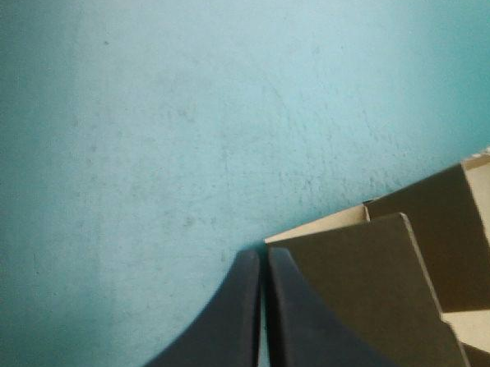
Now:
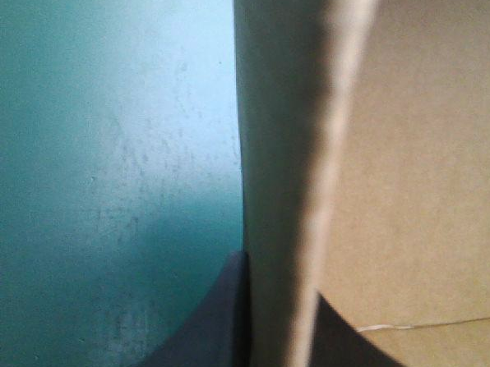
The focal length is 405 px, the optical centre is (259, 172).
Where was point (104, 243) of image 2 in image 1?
[290, 203]
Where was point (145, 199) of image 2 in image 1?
[311, 163]
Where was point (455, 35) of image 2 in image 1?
out of view
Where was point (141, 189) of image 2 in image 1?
[307, 155]
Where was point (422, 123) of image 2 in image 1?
out of view
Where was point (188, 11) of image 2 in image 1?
[311, 3]
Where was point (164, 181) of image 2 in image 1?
[322, 148]
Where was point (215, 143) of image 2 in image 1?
[353, 116]
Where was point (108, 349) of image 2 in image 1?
hidden
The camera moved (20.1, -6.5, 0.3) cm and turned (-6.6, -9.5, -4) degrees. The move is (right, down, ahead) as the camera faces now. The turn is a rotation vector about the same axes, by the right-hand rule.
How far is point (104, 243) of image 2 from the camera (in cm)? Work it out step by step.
Same point in image 1: (290, 203)
Lens distortion: small
Without the rotation = (290, 203) rotated by (6.6, 9.5, 4) degrees = (358, 161)
Shift in x = 358 - 104 = 254 px
Pixels from centre = 358 - 259 = 99 px
Depth = (focal length · move right - pixels from centre · move ahead) / shift = (405 · 20.1 - 99 · 0.3) / 254 = (8140.5 - 29.7) / 254 = 8110.8 / 254 = 31.9 cm
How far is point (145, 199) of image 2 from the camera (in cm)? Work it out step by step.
Same point in image 1: (311, 163)
Lens distortion: small
Without the rotation = (311, 163) rotated by (6.6, 9.5, 4) degrees = (384, 121)
Shift in x = 384 - 145 = 239 px
Pixels from centre = 384 - 259 = 125 px
Depth = (focal length · move right - pixels from centre · move ahead) / shift = (405 · 20.1 - 125 · 0.3) / 239 = (8140.5 - 37.5) / 239 = 8103 / 239 = 33.9 cm
